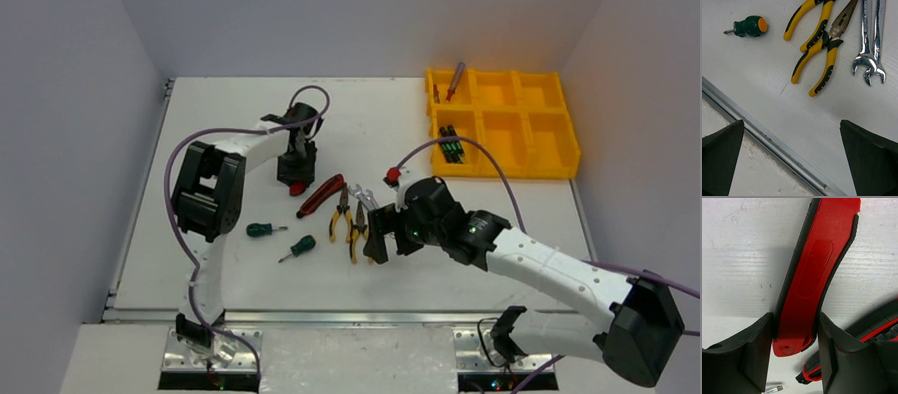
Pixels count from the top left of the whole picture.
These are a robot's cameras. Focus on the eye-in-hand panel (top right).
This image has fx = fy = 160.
What's the z-distance of the yellow pliers seen at [831, 58] from the camera, in centimeters?
Answer: 24.2 cm
In this picture, how far from the camera is point [802, 81], in centimeters?
Answer: 27.2 cm
I want to know how far point [756, 121] is from the camera. Use centimeters.
Answer: 31.0 cm
I need to know which of point [852, 159] and point [751, 7] is farther from the camera.
Answer: point [751, 7]
Could you work out the distance between the yellow pliers seen at [831, 58] and point [756, 121], in centimeters?
Answer: 18.2 cm
